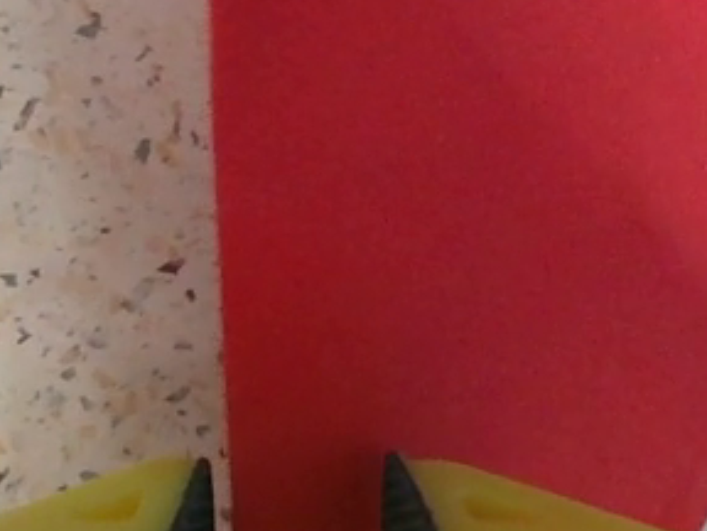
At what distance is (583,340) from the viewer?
0.464ft

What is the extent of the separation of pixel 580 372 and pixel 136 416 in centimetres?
6.3

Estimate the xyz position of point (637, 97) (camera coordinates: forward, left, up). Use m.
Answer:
(0.141, -0.041, 0.025)

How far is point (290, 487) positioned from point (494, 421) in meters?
0.034

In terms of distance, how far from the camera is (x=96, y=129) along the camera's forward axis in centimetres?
11.9

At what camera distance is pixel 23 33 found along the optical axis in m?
0.115

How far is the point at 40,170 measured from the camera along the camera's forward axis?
0.117 metres

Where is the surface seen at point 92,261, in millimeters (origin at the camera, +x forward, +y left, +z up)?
(120, 33, 1)

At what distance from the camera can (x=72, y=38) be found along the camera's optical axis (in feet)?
0.386

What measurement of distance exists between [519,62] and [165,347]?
0.197 feet

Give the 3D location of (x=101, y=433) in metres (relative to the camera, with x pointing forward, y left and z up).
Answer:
(0.122, 0.032, -0.021)

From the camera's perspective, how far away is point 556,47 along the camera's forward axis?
0.132m

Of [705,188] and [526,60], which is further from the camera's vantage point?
[705,188]

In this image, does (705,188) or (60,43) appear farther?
(705,188)

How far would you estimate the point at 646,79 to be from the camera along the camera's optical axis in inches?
5.58

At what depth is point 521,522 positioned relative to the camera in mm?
78

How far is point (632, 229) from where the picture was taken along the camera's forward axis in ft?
0.475

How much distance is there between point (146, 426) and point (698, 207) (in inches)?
3.51
